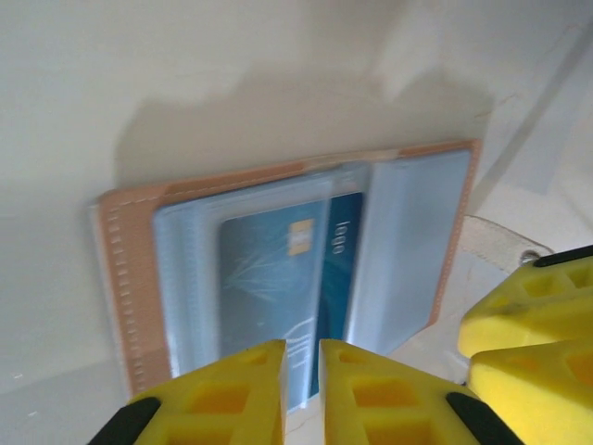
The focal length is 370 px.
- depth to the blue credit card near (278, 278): 0.11 meters
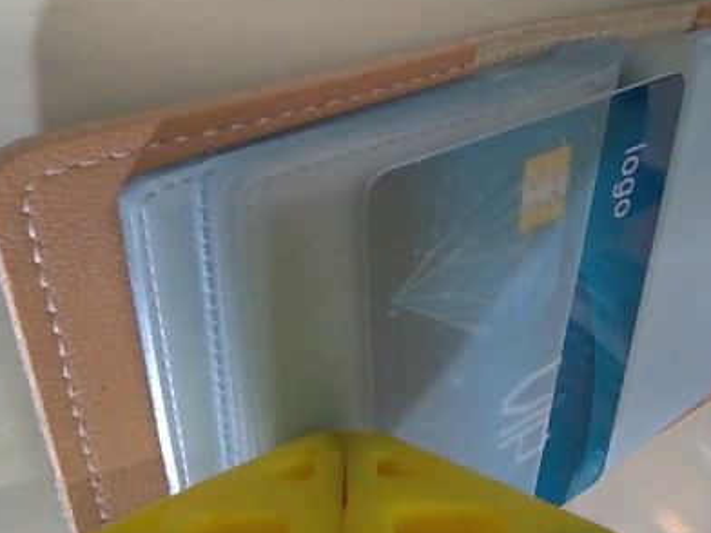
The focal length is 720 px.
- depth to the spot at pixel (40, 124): 0.07 meters
